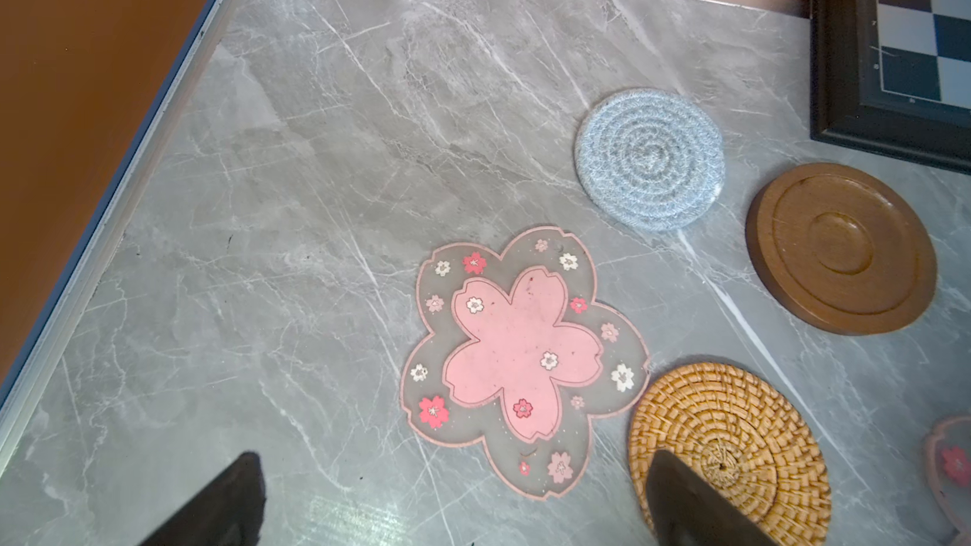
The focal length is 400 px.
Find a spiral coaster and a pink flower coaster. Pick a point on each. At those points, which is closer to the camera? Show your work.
Spiral coaster: at (647, 142), depth ≈ 28.6 cm
Pink flower coaster: at (526, 362), depth ≈ 24.8 cm
Comparison: 24.8 < 28.6
Closer to the camera: pink flower coaster
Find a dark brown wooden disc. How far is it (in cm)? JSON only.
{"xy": [839, 245], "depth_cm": 26.2}
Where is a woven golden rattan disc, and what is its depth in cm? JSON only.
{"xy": [710, 413], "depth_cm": 23.3}
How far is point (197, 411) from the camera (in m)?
0.246
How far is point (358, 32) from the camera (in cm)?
32.9
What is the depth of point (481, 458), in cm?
23.5
